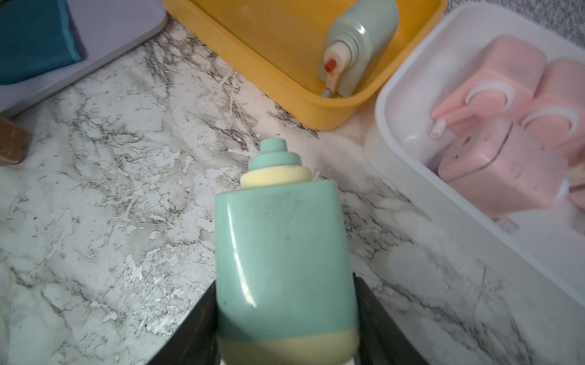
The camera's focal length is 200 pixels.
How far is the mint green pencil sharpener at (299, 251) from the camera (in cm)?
7.7
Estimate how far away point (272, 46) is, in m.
0.311
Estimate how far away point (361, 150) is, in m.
0.256
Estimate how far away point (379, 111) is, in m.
0.185
